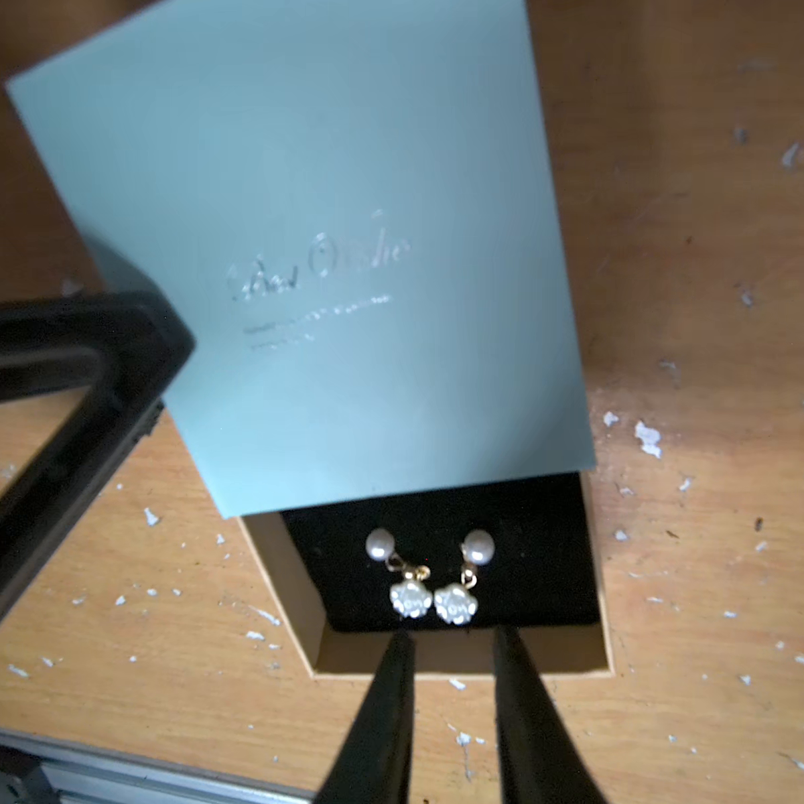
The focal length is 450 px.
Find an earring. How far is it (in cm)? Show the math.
Location: (410, 595)
Endpoints: (382, 528), (423, 614)
Size in pixels = sqrt((423 - 382)^2 + (614 - 528)^2) = 95 px
True size ≈ 2.7 cm
Depth = focal length * true size / size in pixels = 450 * 2.7 / 95 = 12.8 cm
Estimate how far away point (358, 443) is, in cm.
9.7
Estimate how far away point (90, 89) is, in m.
0.078
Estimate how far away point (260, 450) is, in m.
0.102
